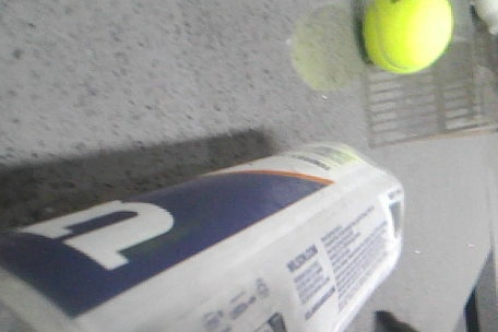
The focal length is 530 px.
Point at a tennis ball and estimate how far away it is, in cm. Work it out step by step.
Location: (407, 32)
Edge pixels: (364, 36), (451, 36)
Span in the image = 451 - 364 = 87 px
True span ≈ 6.5 cm
Distance = focal length · true span / span in the image = 530 · 6.5 / 87 = 39.6 cm
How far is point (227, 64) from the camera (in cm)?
24.8
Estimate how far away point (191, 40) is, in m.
0.226
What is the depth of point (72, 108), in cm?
17.2
